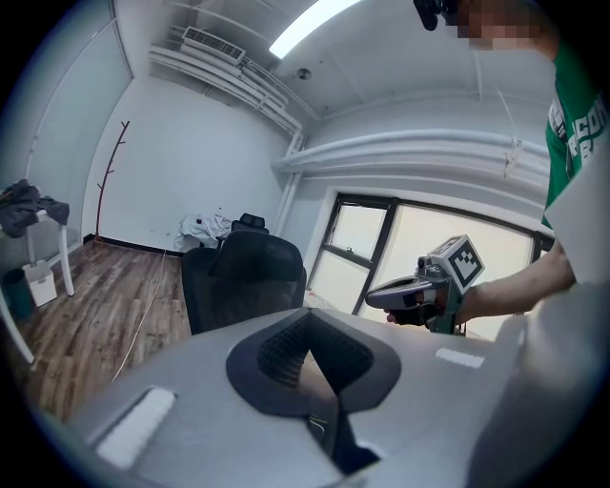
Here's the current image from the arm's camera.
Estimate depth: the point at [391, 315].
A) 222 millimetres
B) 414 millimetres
A
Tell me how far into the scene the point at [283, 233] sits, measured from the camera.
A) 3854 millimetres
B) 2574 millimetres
B
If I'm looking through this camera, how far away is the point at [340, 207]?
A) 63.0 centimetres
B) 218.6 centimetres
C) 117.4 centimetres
B
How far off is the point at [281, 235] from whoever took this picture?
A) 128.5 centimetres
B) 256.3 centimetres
B
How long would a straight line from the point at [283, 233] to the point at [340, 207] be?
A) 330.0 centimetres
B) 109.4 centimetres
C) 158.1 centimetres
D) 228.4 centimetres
B
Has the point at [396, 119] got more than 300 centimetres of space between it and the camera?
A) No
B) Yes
A
